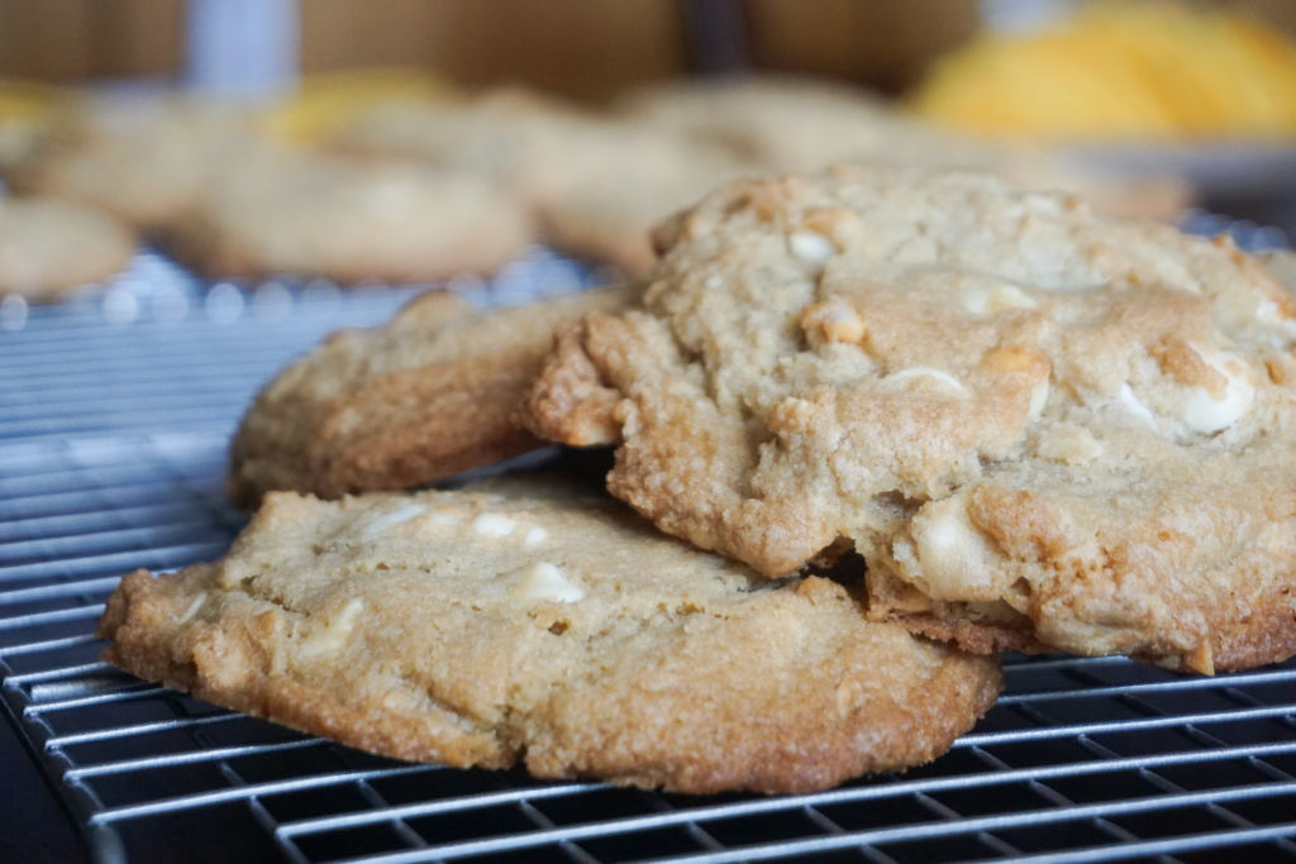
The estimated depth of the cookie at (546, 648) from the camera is 7.9 inches.
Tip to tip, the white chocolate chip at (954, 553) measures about 0.4 inches.
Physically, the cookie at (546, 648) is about 3.2 inches in length.
